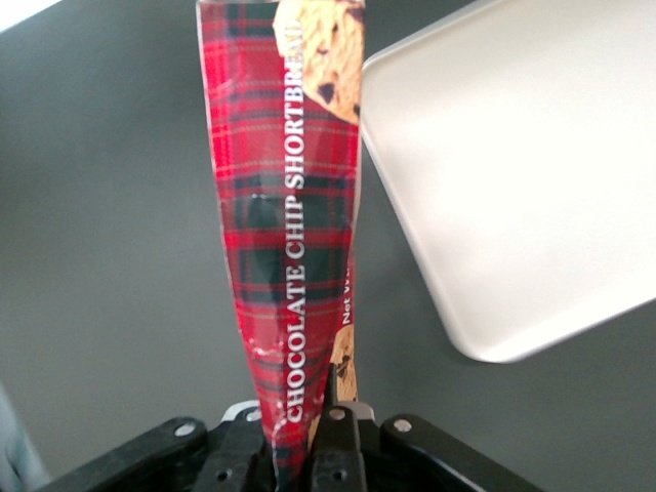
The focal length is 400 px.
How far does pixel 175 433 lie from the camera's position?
106mm

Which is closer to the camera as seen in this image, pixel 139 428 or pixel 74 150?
pixel 74 150

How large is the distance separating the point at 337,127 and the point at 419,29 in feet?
0.943

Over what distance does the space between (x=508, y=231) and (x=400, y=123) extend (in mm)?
127

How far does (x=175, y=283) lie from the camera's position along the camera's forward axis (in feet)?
1.150

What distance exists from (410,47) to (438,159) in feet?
0.302

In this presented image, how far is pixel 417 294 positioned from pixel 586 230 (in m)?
0.149

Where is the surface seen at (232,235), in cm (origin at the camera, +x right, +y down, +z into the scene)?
(-2.2, -0.4, 8.7)

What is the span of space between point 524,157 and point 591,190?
6.2 centimetres

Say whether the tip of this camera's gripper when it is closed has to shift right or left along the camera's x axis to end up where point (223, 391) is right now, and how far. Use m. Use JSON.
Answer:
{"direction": "left", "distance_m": 0.085}

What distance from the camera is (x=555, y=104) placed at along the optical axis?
31.9cm

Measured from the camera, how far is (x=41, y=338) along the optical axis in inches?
14.25

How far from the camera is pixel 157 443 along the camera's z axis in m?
0.103

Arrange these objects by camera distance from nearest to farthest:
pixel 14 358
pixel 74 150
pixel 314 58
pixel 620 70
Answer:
pixel 314 58 → pixel 620 70 → pixel 74 150 → pixel 14 358

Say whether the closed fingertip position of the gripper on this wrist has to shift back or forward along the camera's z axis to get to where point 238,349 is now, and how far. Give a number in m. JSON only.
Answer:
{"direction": "forward", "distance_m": 0.190}

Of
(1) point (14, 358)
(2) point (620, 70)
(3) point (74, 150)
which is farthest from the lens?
(1) point (14, 358)

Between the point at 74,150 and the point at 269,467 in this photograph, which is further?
the point at 74,150

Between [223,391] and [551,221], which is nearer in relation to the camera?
[551,221]

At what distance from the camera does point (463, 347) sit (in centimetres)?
34.2

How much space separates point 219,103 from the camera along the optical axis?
8.2 centimetres

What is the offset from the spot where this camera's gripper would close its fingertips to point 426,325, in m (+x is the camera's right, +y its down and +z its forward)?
(0.095, 0.011, 0.179)

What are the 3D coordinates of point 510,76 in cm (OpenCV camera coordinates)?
(14.5, -14.1, 31.8)

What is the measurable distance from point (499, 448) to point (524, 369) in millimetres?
75

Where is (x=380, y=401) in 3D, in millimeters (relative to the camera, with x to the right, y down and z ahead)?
(44, 133, 352)

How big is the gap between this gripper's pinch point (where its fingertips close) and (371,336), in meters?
0.190

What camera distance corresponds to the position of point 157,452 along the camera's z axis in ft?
0.324

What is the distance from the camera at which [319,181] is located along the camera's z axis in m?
0.085
